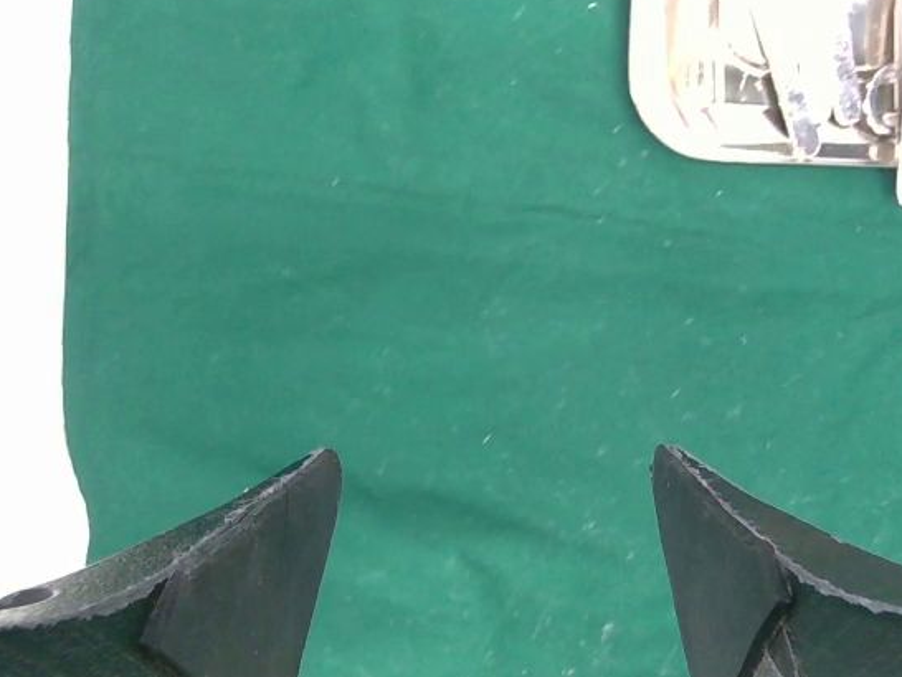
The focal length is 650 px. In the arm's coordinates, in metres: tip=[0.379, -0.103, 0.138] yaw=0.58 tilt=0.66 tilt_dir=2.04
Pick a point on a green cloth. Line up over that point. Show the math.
Green cloth: at (384, 228)
Spot straight below the gripper: (484, 356)
Gap right in the image: about -0.040 m
Gap up in the image: about 0.051 m
Image right, in the arm's axes = (cos(yaw), sin(yaw)) = (cos(0.58), sin(0.58)) = (0.836, 0.548)
Image up, in the arm's axes = (-sin(yaw), cos(yaw)) = (-0.548, 0.836)
Move = gap right * image right + gap up * image up = -0.040 * (0.836, 0.548) + 0.051 * (-0.548, 0.836) = (-0.061, 0.021) m
New position = tip + move = (0.379, -0.103) + (-0.061, 0.021) = (0.318, -0.082) m
Length of the move = sqrt((-0.061)^2 + 0.021^2) = 0.065 m
Lined up to begin with (within 0.02 m)? 0.065 >= 0.02, so no
